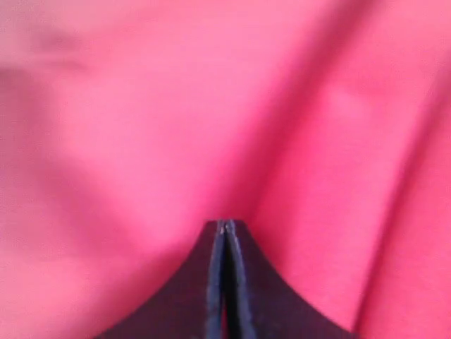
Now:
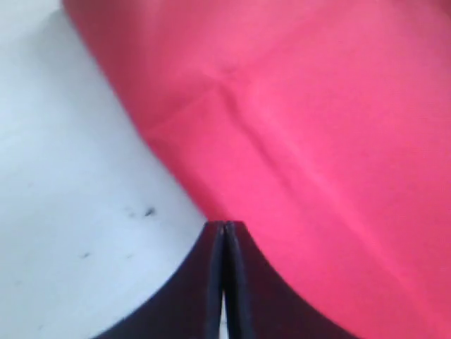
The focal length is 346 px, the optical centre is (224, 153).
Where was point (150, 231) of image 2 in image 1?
out of view
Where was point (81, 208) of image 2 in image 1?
out of view
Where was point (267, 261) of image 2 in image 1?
on the gripper
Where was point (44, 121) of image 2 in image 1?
out of view
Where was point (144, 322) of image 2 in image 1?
on the gripper
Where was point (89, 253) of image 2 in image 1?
out of view
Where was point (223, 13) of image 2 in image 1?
out of view
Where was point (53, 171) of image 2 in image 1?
out of view
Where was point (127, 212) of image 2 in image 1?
out of view
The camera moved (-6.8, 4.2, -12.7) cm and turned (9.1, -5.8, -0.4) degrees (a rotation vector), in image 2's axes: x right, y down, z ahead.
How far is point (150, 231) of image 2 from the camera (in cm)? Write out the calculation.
Same point in image 1: out of view, so can't triangulate
Depth by eye ~ 24.0 cm
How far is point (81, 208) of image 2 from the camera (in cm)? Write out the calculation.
Same point in image 1: out of view, so can't triangulate
Depth by eye ~ 24.1 cm
